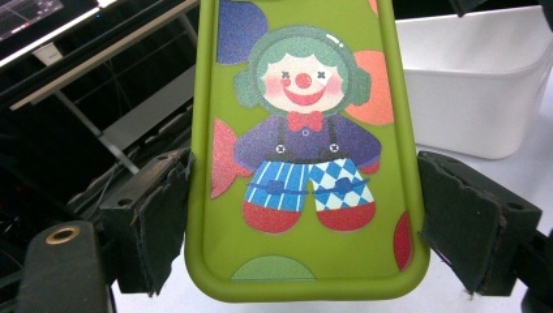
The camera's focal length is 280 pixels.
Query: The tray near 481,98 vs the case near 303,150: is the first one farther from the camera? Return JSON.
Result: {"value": true}
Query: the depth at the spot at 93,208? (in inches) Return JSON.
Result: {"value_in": 68.2}
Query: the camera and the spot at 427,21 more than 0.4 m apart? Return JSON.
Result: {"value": false}
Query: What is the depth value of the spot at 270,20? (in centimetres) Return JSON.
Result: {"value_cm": 10.0}
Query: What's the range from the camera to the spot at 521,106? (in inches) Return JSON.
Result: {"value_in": 8.1}
